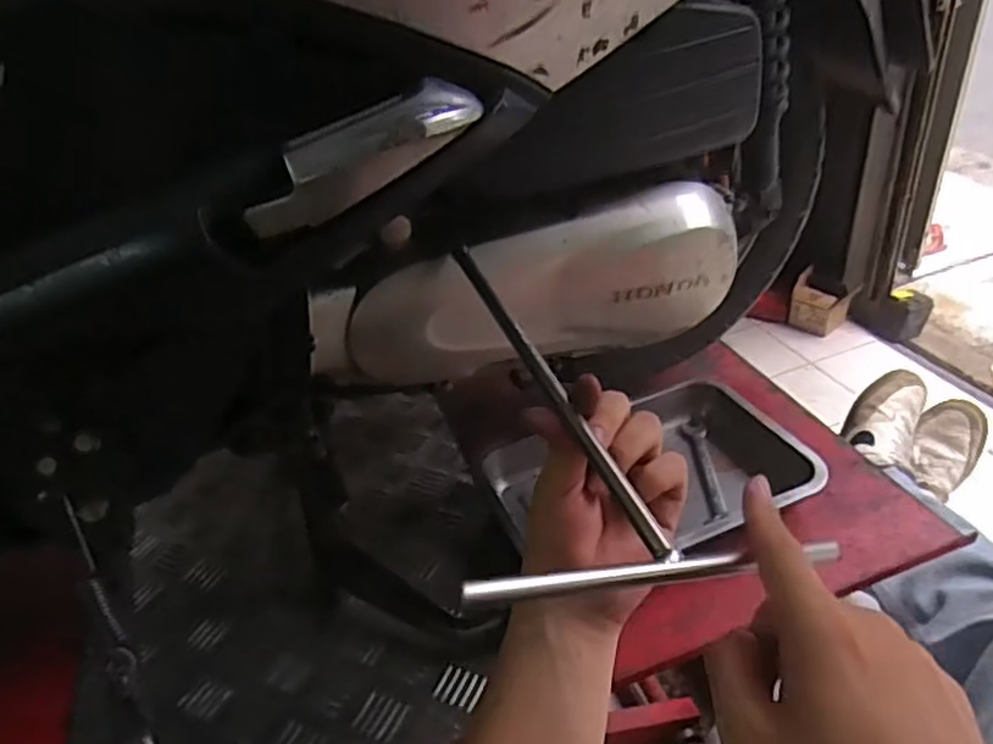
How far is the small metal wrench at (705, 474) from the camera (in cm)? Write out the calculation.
Edges: (689, 419), (724, 517)
Physical span parallel to the image plane ≈ 10.9 cm
Span in the image = sqrt((724 - 689)^2 + (517 - 419)^2) = 104 px
Focal length ≈ 720 px
Depth = focal length * physical span / span in the image = 720 * 10.9 / 104 = 75.5 cm
